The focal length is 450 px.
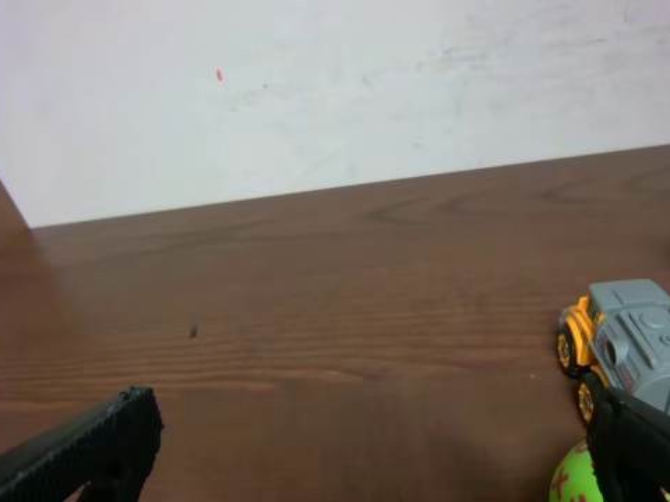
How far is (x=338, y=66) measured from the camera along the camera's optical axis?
20.80 inches

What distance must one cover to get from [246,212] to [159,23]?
0.775 ft

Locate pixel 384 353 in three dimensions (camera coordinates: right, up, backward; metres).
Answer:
(0.038, -0.077, -0.339)

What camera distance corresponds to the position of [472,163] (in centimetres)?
57.8

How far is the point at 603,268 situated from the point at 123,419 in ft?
1.281

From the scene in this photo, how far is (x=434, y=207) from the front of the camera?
20.43 inches

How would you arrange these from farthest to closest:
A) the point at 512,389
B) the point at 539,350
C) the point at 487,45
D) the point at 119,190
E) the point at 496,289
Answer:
the point at 119,190
the point at 487,45
the point at 496,289
the point at 539,350
the point at 512,389

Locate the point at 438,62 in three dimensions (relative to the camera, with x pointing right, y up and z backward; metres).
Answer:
(0.121, 0.219, -0.517)

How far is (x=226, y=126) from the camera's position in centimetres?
57.7

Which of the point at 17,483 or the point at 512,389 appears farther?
the point at 512,389

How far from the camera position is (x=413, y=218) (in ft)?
1.659

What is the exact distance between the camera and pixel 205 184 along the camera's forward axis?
62.4 cm

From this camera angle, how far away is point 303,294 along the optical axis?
0.422m

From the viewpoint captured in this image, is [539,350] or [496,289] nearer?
[539,350]

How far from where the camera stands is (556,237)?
0.421 metres

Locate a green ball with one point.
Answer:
(570, 478)

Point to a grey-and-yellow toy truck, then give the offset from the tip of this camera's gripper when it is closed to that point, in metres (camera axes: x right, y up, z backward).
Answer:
(644,347), offset (0.146, -0.014, -0.116)

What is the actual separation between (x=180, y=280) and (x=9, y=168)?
1.122 feet

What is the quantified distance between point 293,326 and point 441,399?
144 millimetres
